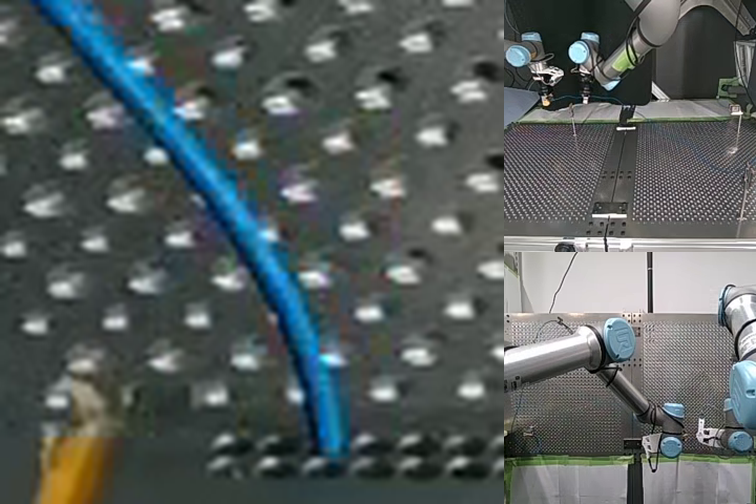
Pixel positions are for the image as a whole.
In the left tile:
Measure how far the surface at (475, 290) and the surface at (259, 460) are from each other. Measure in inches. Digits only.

8.4

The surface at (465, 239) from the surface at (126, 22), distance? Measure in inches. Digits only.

3.3

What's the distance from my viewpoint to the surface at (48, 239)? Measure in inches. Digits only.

13.8

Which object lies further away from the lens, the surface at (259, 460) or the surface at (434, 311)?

surface at (434, 311)

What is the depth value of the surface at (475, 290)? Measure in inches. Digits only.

13.0

